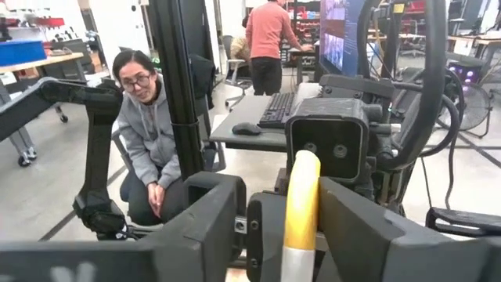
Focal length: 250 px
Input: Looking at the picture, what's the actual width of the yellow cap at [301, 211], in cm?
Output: 1.2 centimetres
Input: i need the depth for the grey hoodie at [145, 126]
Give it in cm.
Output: 123.6 centimetres
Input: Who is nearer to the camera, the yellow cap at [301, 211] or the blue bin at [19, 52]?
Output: the yellow cap
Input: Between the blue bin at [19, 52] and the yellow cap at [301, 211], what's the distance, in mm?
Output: 3517 millimetres
